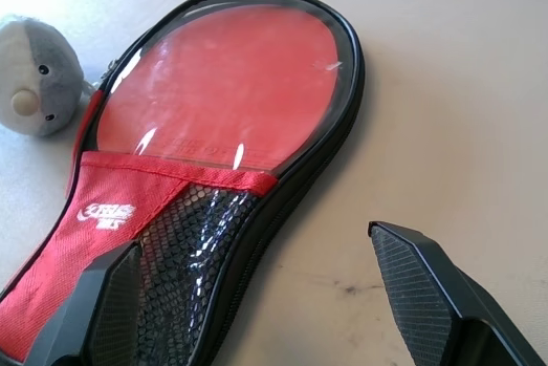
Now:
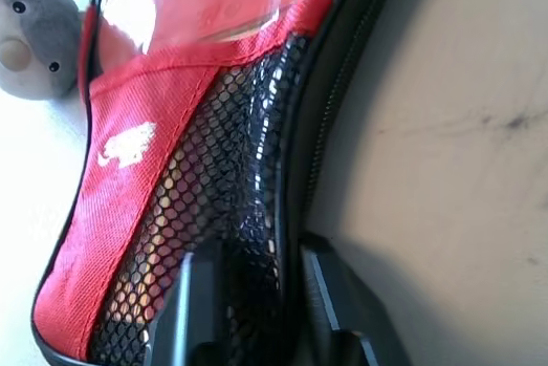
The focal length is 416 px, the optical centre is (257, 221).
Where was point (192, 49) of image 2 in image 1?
[174, 166]
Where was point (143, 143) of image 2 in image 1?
[121, 217]
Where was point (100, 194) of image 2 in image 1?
[72, 241]
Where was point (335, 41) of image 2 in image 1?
[268, 205]
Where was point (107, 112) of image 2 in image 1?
[95, 183]
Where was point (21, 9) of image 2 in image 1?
[44, 72]
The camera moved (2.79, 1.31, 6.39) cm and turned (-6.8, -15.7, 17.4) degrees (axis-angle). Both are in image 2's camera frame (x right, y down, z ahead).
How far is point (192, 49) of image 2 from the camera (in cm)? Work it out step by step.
Same point in image 1: (174, 166)
Lens distortion: small
Without the rotation = (174, 166) rotated by (6.8, 15.7, -17.4) degrees = (267, 127)
Shift in y = 127 - 49 = 78 px
Pixels from centre = 127 - 221 = -94 px
Depth = (focal length * move down - pixels from centre * move ahead) / shift = (416 * 1.31 - (-94) * 6.39) / 78 = (544.96 - (-600.66)) / 78 = 1145.62 / 78 = 14.7 cm
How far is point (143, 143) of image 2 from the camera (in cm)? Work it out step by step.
Same point in image 1: (121, 217)
Lens distortion: small
Without the rotation = (121, 217) rotated by (6.8, 15.7, -17.4) degrees = (235, 192)
Shift in x = 235 - 143 = 92 px
Pixels from centre = 235 - 257 = -22 px
Depth = (focal length * move right - pixels from centre * move ahead) / shift = (416 * 2.79 - (-22) * 6.39) / 92 = (1160.64 - (-140.58)) / 92 = 1301.22 / 92 = 14.1 cm
